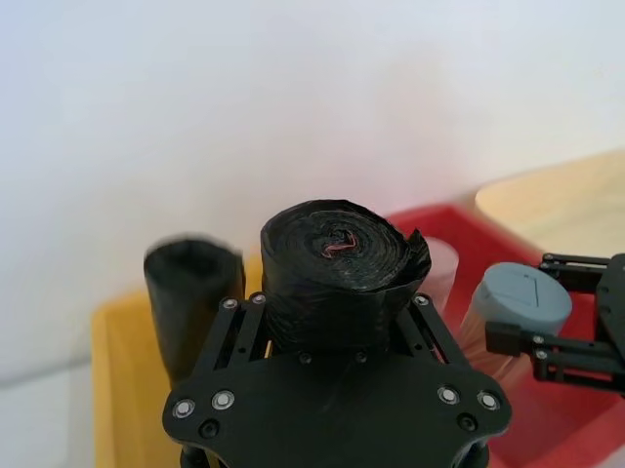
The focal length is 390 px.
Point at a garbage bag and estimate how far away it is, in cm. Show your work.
Pixel: (342, 270)
Opposite edges: (263, 278), (428, 270)
Size in the image = √((428 - 263)² + (278 - 270)²) = 165 px
Physical size ≈ 5.3 cm
Distance = focal length × physical size / size in the image = 390 × 5.3 / 165 = 12.5 cm
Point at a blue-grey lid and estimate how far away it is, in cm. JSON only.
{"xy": [518, 294], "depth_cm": 20.0}
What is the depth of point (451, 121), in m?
0.387
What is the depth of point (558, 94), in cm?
45.0
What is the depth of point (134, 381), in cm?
29.7
